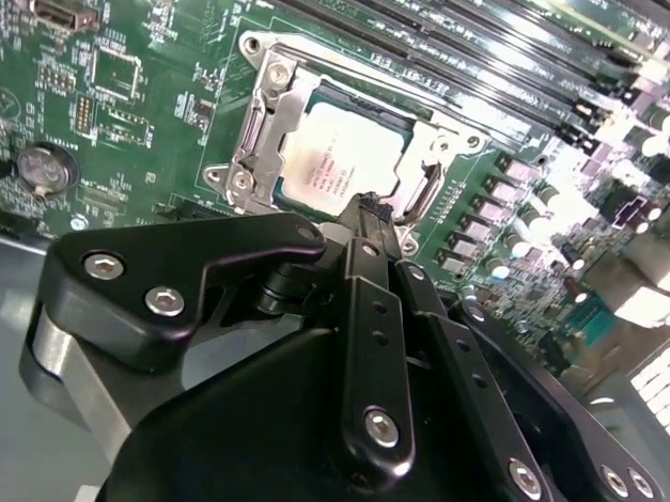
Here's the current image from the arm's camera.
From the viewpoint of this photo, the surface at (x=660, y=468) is 6.8 in away.
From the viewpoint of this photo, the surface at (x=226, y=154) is 6.9 in away.
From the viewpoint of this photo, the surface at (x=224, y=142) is 6.8 in away.
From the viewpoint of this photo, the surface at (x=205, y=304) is 3.8 in away.
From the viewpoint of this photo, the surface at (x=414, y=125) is 6.4 in away.
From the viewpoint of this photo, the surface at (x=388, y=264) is 5.0 in away.
